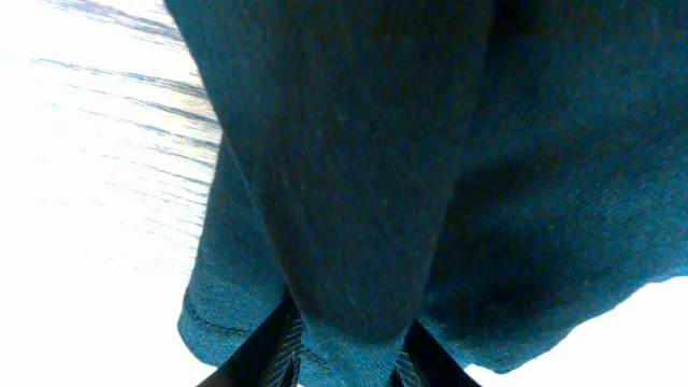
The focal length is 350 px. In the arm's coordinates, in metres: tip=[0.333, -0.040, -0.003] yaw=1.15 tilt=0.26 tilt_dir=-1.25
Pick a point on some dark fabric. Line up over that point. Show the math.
Dark fabric: pixel (449, 184)
Where the gripper would land: (347, 299)
Offset right in the image ≈ 0.020 m
Offset up in the image ≈ 0.045 m
Image right, in the arm's axes = (cos(yaw), sin(yaw)) = (cos(1.15), sin(1.15)) = (0.408, 0.913)
Image up, in the arm's axes = (-sin(yaw), cos(yaw)) = (-0.913, 0.408)
Move = offset right * image right + offset up * image up = 0.020 * (0.408, 0.913) + 0.045 * (-0.913, 0.408) = (-0.033, 0.037) m
New position = tip + move = (0.333, -0.040) + (-0.033, 0.037) = (0.300, -0.003) m
Length of the move = sqrt((-0.033)^2 + 0.037^2) = 0.050 m
Lined up already (within 0.02 m)? 0.050 >= 0.02, so no
